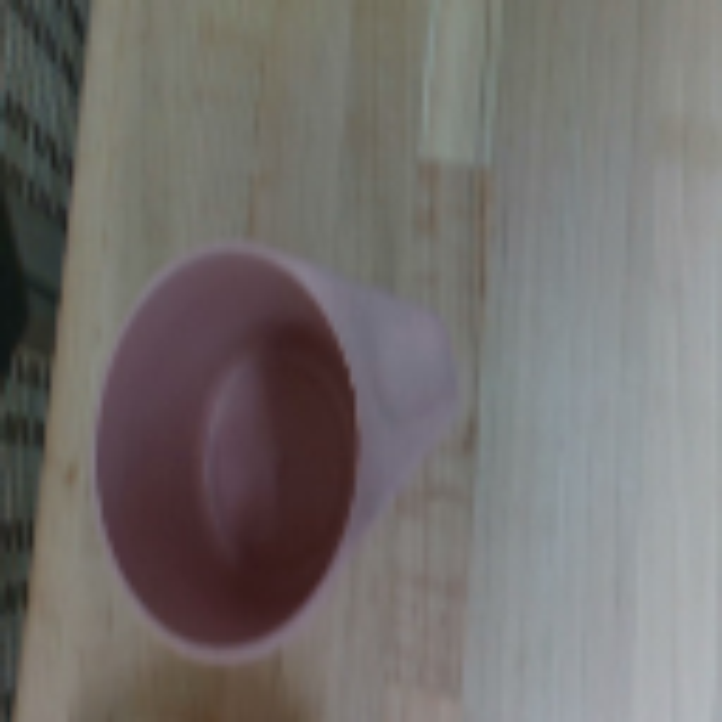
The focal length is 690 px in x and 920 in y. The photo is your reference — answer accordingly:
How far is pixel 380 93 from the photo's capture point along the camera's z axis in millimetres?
299

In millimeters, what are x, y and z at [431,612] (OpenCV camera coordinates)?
(28, 77, 282)

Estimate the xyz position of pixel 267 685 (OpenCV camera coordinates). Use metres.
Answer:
(-0.038, 0.100, 0.286)

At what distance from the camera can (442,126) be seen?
295 millimetres

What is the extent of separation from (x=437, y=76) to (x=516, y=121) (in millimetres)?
36

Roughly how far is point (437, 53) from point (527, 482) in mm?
140

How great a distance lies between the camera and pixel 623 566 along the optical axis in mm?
280

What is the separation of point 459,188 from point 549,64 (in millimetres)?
54

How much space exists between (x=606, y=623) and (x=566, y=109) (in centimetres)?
15.8

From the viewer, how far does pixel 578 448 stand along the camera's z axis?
11.19 inches

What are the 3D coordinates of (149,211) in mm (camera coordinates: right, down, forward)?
(-93, -48, 305)

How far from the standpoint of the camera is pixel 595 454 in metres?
0.284

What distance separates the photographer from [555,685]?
0.918 feet

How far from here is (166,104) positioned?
0.306 m

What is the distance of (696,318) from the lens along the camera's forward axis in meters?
0.283

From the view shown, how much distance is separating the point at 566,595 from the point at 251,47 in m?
0.217

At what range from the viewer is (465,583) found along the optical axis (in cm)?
28.2

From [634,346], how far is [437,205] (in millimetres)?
91
